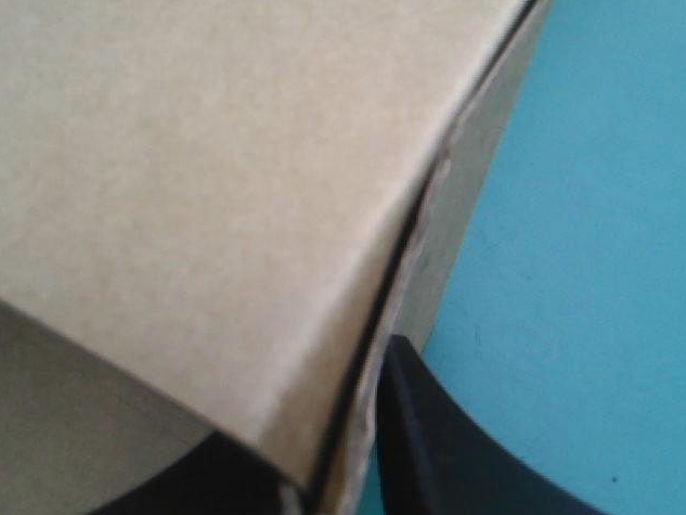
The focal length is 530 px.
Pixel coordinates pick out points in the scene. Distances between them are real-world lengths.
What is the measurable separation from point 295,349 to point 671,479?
20.8 cm

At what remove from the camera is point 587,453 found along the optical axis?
0.744 feet

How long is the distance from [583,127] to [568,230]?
5.8 cm

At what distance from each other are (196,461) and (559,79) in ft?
0.916

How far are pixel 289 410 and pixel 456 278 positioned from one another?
18.6cm

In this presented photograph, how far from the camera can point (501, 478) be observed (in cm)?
7.0

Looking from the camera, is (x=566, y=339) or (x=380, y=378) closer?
(x=380, y=378)

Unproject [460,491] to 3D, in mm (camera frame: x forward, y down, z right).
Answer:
(66, 28, 14)

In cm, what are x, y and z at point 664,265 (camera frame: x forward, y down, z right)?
(24.7, 0.3, 14.7)

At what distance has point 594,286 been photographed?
0.248m

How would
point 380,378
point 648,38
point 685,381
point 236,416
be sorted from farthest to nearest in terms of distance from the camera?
point 648,38
point 685,381
point 380,378
point 236,416

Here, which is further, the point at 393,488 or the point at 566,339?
the point at 566,339

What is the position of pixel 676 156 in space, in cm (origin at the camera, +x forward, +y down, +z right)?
(26.3, -5.0, 16.3)

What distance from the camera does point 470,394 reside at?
0.783 ft

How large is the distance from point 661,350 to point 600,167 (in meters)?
0.090

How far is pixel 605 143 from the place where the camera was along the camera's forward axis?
27.0 cm

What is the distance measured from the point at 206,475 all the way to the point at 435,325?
19.1 centimetres

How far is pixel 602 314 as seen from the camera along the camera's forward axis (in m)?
0.243

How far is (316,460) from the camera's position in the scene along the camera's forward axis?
0.086m

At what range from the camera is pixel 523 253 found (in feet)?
0.840

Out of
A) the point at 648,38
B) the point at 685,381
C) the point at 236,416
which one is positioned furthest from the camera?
the point at 648,38

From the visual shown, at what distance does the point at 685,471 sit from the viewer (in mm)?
221

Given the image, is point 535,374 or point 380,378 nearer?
point 380,378
